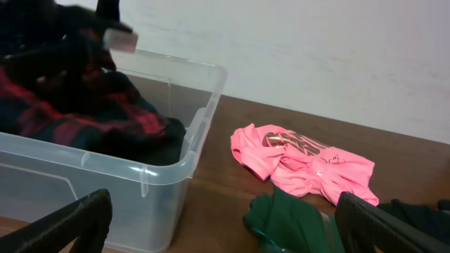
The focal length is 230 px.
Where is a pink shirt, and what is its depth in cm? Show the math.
Pixel: (308, 167)
Edges: (231, 141), (371, 191)
Apparent size = sqrt((371 - 231)^2 + (191 - 141)^2) = 149 px
Real size: about 22.3 cm
Distance = focal length * real size / apparent size = 230 * 22.3 / 149 = 34.4 cm
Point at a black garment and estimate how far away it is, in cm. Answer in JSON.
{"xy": [429, 220], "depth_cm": 30.9}
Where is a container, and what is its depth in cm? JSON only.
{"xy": [52, 173], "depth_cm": 18.5}
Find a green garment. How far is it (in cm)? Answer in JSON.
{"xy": [290, 225], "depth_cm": 23.6}
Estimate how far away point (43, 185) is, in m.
0.20
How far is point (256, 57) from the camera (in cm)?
56.8
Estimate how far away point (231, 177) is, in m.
0.36
